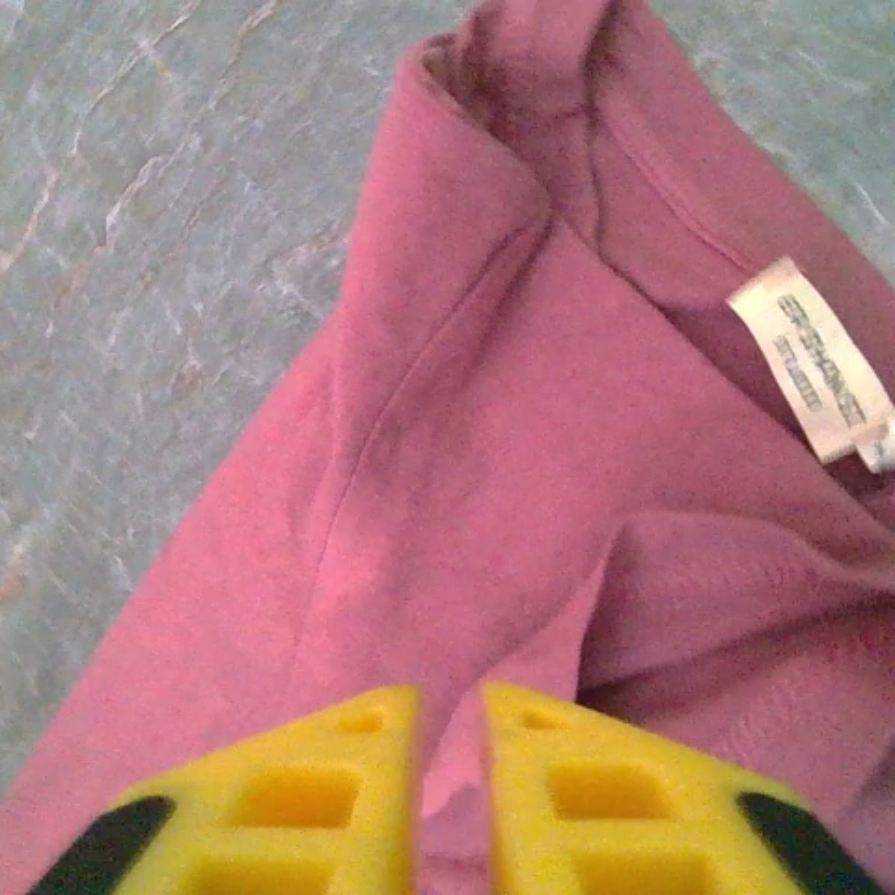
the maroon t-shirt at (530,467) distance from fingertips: 9.8 cm
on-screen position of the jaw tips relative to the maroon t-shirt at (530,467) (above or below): below
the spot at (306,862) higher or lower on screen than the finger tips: lower
